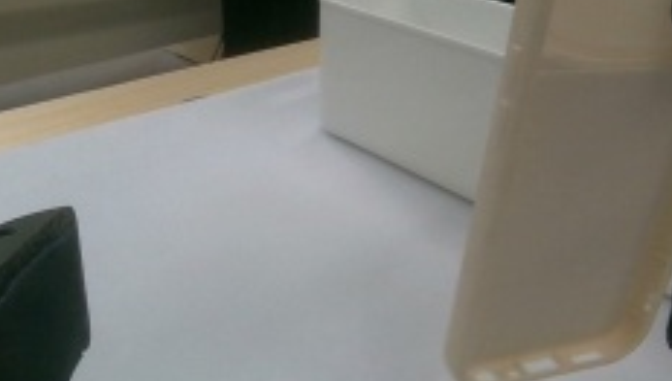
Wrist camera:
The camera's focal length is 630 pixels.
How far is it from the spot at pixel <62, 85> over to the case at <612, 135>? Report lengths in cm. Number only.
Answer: 159.5
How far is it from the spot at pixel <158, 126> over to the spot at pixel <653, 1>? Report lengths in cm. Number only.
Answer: 32.5
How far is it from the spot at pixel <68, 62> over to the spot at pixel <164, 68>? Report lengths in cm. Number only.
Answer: 28.4
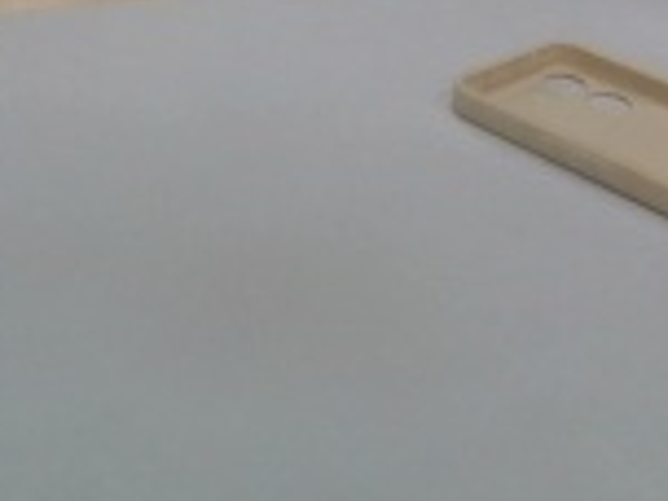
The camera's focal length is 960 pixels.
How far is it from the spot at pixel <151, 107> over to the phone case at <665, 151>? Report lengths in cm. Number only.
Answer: 19.2
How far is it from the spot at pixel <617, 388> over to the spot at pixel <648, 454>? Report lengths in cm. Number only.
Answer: 2.2
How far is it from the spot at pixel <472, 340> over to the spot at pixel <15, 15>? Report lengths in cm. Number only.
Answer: 26.1
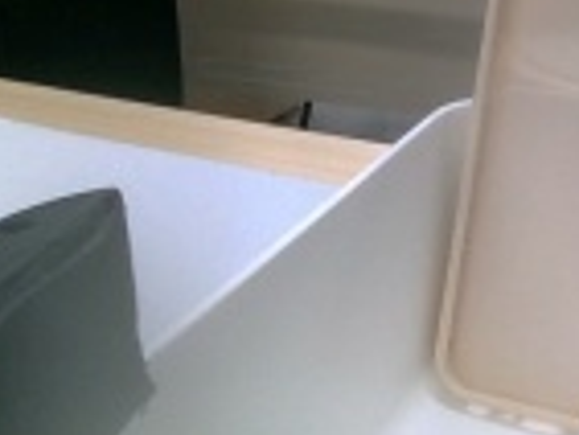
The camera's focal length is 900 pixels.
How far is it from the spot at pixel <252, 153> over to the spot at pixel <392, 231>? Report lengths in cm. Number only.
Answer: 31.3
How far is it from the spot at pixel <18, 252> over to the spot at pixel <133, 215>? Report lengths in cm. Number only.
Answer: 39.8
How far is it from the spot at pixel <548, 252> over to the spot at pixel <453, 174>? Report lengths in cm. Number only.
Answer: 4.4
